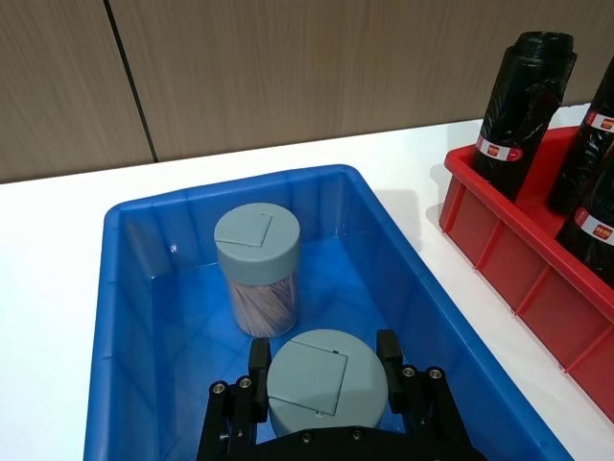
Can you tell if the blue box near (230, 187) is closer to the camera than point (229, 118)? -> yes
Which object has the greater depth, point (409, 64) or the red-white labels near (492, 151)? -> point (409, 64)
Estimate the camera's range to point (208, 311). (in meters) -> 0.266 m
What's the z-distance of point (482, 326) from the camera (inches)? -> 10.7 in
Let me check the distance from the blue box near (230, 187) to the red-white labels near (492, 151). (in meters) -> 0.189 m
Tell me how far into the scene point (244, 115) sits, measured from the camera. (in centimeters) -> 41.5 cm
